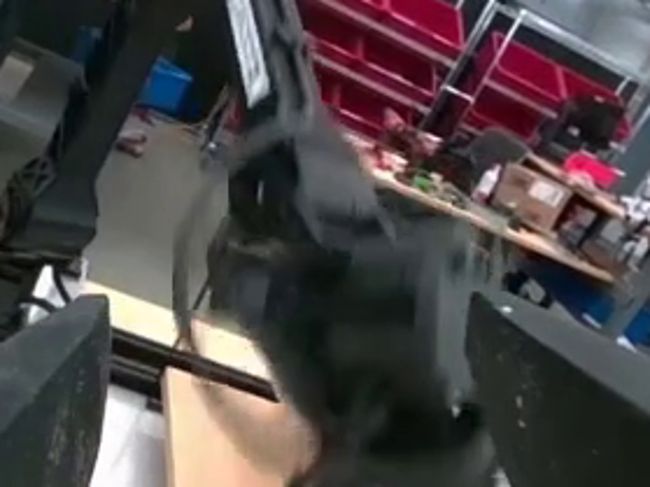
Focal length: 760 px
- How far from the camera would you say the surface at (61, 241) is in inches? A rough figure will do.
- ~25 in.
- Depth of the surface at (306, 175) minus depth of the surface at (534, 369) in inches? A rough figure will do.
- ~12 in.
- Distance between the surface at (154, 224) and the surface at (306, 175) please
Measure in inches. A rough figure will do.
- ~118 in.
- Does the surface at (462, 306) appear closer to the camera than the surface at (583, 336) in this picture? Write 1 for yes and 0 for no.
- 0
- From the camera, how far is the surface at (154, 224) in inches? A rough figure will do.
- ~130 in.
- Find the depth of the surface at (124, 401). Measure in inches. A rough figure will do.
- ~27 in.
